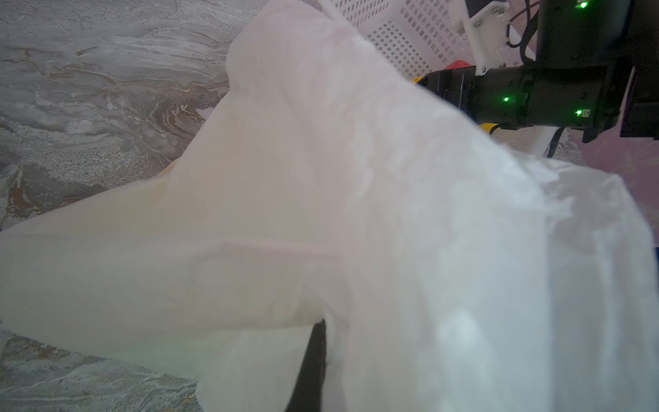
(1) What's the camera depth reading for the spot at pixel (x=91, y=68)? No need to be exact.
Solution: 273 mm
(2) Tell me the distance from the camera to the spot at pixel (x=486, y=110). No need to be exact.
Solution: 263 mm
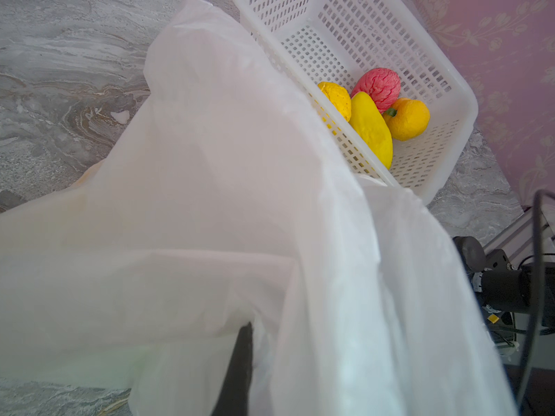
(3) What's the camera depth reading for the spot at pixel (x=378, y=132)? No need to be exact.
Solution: 367 mm
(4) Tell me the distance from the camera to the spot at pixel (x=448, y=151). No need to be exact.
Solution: 359 mm
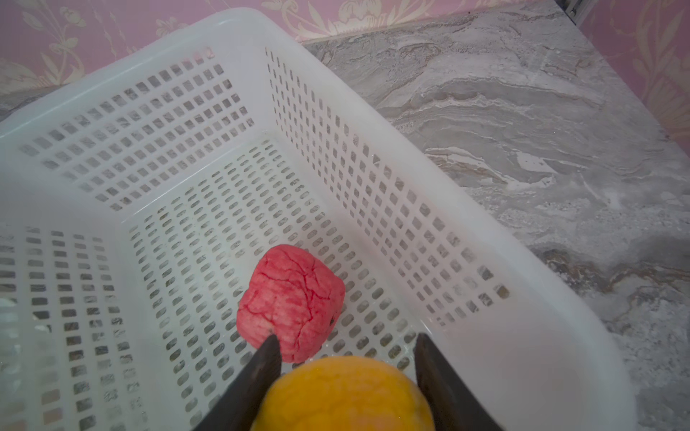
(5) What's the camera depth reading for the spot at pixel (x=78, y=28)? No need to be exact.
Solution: 342 mm
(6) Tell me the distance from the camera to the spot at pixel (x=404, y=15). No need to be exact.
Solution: 375 mm
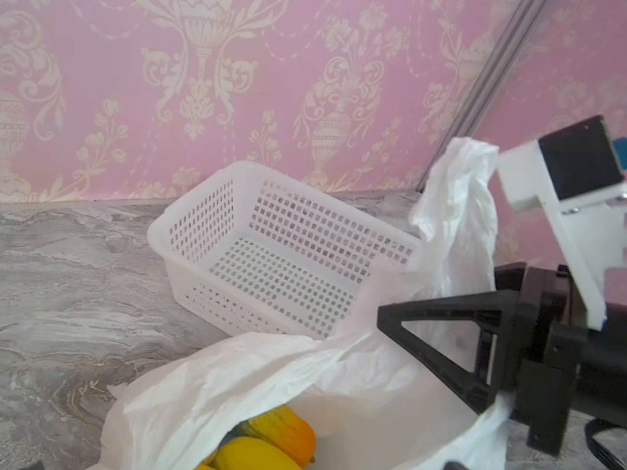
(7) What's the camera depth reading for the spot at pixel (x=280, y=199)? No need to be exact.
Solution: 628 mm
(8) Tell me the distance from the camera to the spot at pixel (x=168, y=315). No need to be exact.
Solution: 482 mm
